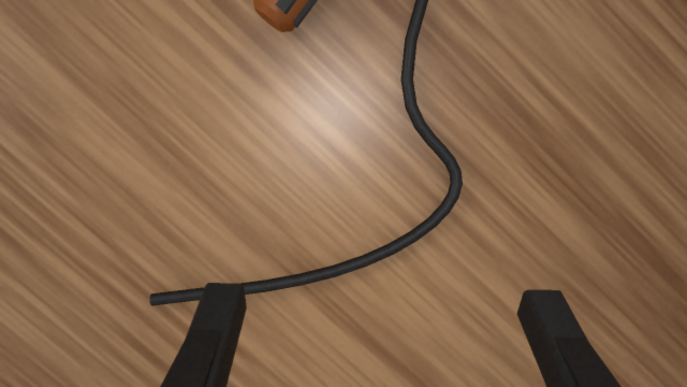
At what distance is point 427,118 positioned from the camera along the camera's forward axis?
0.686 feet

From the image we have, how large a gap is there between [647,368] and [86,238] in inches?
10.74

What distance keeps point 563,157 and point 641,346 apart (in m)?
0.10

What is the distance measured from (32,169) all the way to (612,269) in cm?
27.1

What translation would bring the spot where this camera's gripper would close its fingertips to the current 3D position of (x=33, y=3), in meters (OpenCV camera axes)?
(-0.144, -0.108, 0.086)

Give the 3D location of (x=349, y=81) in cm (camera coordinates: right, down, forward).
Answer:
(0.3, -5.1, 20.7)

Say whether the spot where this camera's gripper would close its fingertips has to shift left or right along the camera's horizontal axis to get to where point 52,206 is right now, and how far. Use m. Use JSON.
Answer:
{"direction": "left", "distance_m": 0.141}

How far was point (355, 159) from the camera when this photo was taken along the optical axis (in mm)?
210

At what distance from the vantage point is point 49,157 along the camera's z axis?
0.20 metres

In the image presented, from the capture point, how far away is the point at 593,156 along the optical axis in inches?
8.40

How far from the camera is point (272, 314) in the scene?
0.21m

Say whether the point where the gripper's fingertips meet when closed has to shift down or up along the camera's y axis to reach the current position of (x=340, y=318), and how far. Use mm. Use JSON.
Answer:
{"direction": "down", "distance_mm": 33}

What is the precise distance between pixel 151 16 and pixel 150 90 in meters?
0.03

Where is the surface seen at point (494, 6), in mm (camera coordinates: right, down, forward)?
(68, -84, 206)

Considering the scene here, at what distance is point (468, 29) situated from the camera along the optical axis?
0.21m

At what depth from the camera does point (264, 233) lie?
0.21m

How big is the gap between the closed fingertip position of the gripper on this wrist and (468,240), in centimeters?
11.3

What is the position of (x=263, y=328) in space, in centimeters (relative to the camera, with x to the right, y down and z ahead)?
(-3.7, 6.3, 21.5)

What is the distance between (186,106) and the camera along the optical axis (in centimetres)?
20.5

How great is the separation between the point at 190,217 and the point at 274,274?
0.152 feet

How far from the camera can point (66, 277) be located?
20.9 cm

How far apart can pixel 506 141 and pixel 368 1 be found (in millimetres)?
89
